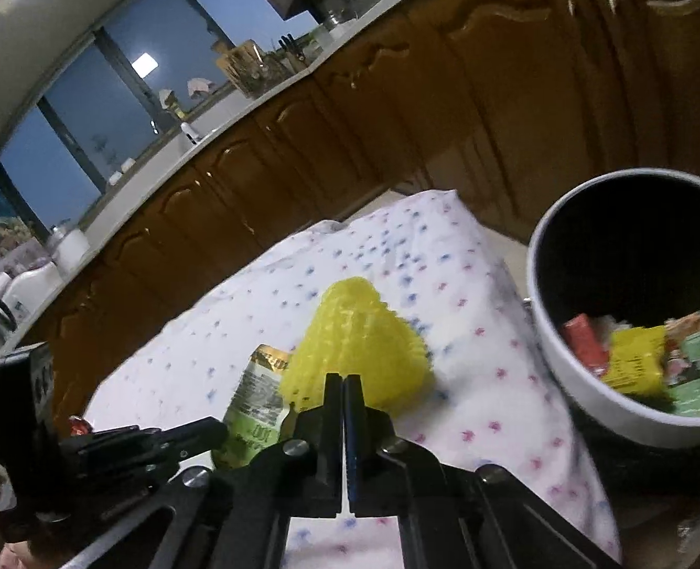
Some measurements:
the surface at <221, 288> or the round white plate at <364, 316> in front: can't see any round white plate
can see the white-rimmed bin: Y
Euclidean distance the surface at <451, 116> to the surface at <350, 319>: 0.797 metres
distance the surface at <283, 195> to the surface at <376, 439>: 1.568 metres
